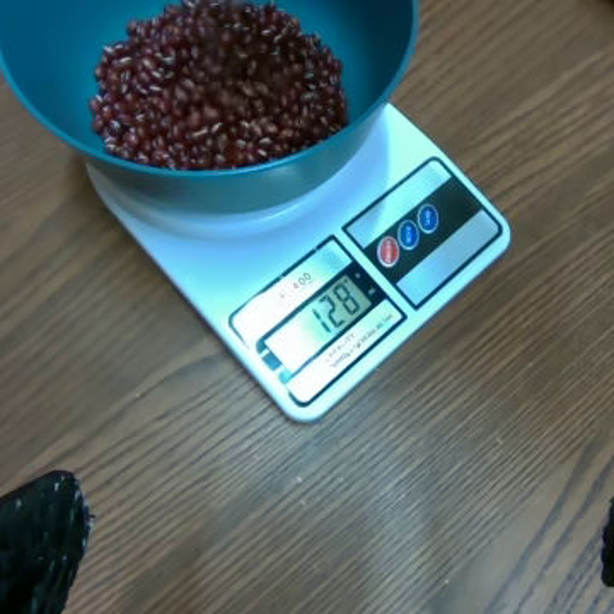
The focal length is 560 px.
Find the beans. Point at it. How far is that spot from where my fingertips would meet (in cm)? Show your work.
Where the fingertips would meet: at (352, 505), depth ≈ 9.5 cm
Beans: at (219, 86), depth ≈ 25.8 cm
Ahead = object depth - fingertip depth = 25.8 - 9.5 = 16.3 cm
Right of the fingertips ≈ -6.4 cm
Down from the fingertips ≈ -13.8 cm
Straight-line distance = √(ahead² + right² + down²) = √(16.3² + (-6.4)² + (-13.8)²) = 22.3 cm
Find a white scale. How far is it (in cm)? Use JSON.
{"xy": [219, 256], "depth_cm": 26.8}
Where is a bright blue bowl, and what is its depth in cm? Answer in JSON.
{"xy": [381, 103], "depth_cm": 20.7}
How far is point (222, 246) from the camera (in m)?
0.269
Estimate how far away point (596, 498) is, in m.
0.264
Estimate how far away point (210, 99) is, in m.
0.255
